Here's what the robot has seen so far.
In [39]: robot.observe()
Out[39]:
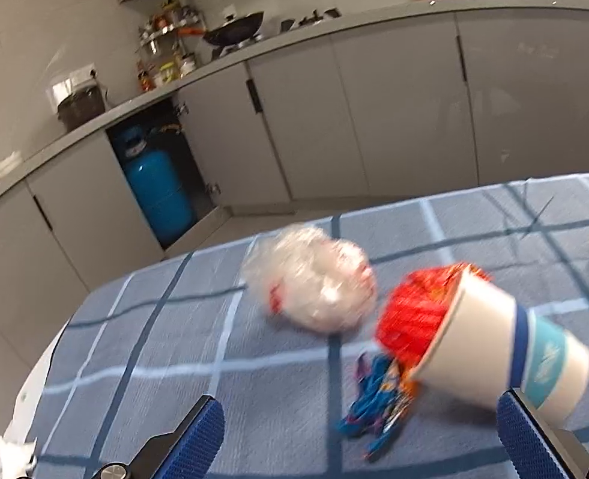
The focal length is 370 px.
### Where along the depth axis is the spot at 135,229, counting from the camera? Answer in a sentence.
Measured from the camera, the spot at 135,229 is 1528 mm away.

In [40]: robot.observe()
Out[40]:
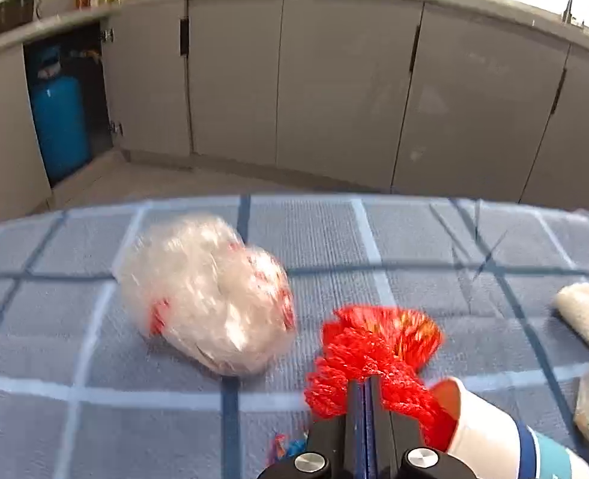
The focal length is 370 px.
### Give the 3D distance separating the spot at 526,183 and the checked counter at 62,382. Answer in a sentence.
The actual distance between the spot at 526,183 and the checked counter at 62,382 is close to 1225 mm.

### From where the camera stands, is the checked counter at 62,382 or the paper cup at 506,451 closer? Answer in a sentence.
In the depth comparison of the checked counter at 62,382 and the paper cup at 506,451, the closer one is the paper cup.

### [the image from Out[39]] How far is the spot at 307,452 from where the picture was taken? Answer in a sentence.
The depth of the spot at 307,452 is 207 mm.

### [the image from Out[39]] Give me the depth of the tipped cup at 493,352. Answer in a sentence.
Measured from the camera, the tipped cup at 493,352 is 148 mm away.

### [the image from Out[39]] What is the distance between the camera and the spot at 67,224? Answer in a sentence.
The picture puts the spot at 67,224 at a depth of 1259 mm.

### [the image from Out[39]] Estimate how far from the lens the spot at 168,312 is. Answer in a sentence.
The distance from the camera to the spot at 168,312 is 398 mm.

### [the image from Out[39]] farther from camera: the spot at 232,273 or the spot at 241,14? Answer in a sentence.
When the spot at 232,273 and the spot at 241,14 are compared by camera distance, the farther is the spot at 241,14.

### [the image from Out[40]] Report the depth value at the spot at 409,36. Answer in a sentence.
The spot at 409,36 lies at roughly 932 mm from the camera.

